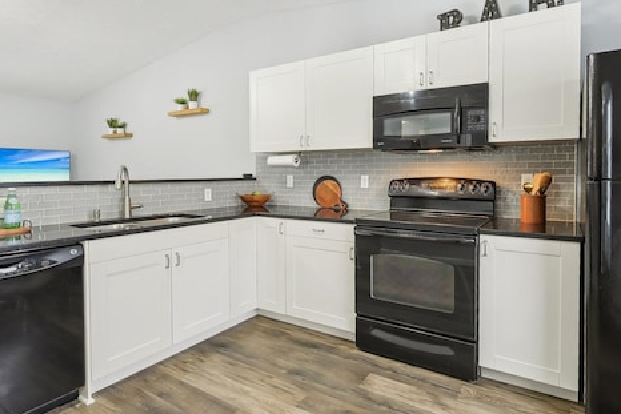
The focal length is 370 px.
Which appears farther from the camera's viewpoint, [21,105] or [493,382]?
[21,105]

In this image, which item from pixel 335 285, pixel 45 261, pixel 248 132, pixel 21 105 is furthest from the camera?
pixel 21 105

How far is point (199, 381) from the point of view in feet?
7.53

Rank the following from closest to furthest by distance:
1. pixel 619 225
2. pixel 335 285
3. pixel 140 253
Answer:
pixel 619 225 < pixel 140 253 < pixel 335 285

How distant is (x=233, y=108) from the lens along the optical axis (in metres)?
3.93

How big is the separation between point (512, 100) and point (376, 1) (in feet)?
5.07

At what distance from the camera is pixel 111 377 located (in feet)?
7.43

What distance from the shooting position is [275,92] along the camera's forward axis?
3159 millimetres

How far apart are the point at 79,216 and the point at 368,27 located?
8.50 feet

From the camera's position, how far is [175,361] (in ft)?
8.34

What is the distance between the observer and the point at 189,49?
429cm

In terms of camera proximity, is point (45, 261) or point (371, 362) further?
point (371, 362)

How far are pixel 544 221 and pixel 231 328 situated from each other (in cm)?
236

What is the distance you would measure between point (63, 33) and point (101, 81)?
148 cm

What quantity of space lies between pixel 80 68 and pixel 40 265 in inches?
152

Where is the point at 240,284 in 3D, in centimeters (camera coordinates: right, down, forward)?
(-53, 59, 299)

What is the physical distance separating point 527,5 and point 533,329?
2081 millimetres

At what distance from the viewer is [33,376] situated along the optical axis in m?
1.92

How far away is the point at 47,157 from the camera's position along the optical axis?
558 centimetres

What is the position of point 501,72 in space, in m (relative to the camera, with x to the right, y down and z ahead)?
(1.16, -0.82, 2.12)

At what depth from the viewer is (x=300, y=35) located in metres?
3.42

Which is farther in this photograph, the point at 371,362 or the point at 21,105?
the point at 21,105

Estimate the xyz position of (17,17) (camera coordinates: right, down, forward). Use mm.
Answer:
(-2630, -1722, 3421)
